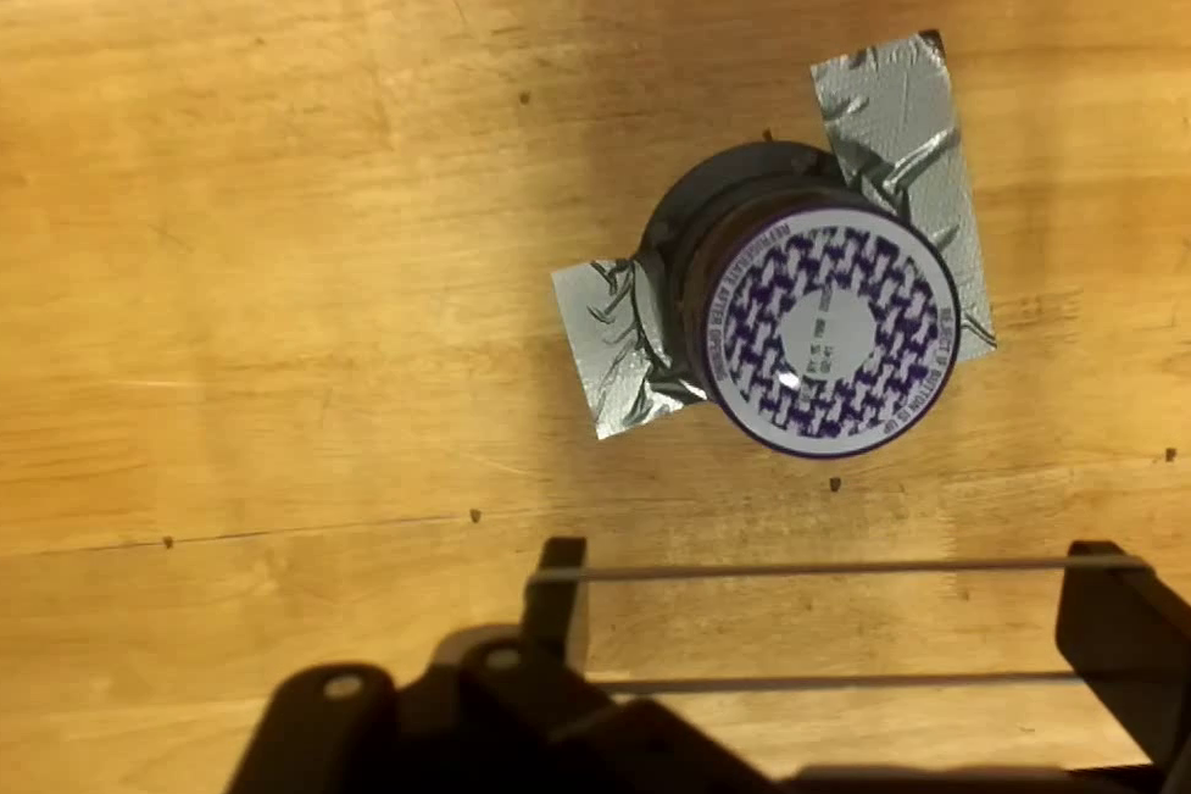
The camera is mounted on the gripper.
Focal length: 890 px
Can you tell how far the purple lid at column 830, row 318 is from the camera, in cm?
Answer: I'd say 23.5 centimeters.
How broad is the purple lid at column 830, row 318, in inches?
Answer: Probably around 2.6 inches.
